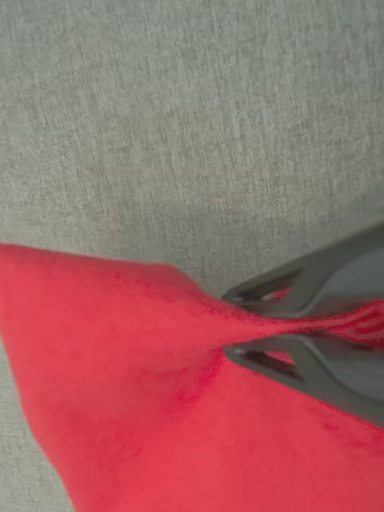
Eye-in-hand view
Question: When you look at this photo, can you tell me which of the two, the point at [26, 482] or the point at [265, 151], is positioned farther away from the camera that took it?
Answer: the point at [26, 482]

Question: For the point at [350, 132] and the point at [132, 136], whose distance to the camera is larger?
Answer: the point at [132, 136]

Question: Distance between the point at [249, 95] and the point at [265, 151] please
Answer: 16 mm

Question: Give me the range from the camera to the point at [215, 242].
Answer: 151 mm

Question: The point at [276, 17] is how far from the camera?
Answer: 138 mm

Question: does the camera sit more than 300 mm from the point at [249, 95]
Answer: nope

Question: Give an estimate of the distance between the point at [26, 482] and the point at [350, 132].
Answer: 203 mm

